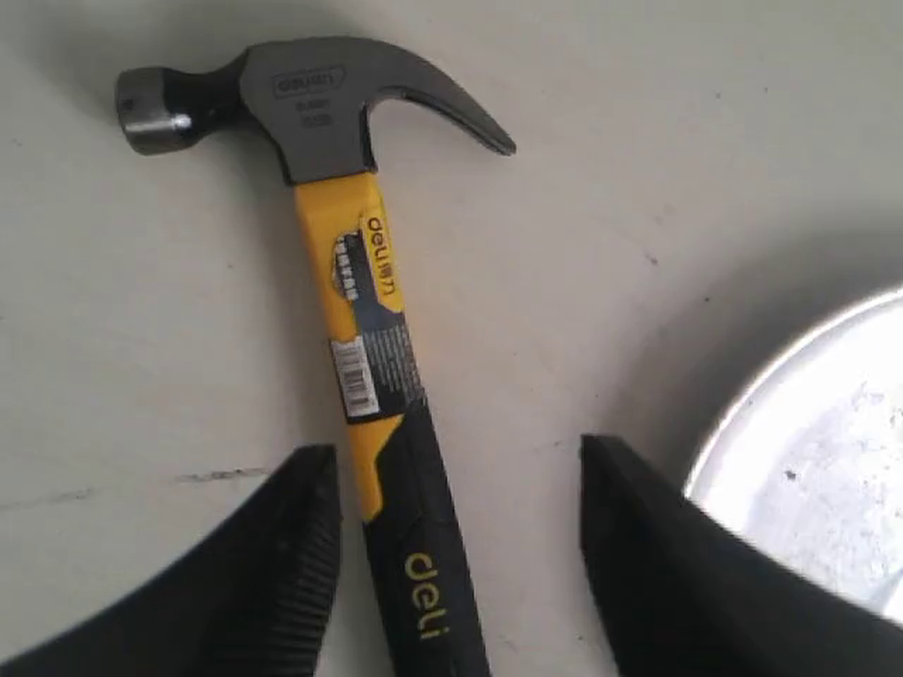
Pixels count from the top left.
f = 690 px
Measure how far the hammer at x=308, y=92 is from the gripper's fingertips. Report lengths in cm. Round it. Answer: 12
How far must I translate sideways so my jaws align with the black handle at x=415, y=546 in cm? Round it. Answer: 1 left
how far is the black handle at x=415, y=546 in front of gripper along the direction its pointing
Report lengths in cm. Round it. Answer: 7
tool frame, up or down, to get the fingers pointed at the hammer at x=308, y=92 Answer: up
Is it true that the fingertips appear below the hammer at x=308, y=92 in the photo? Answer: yes
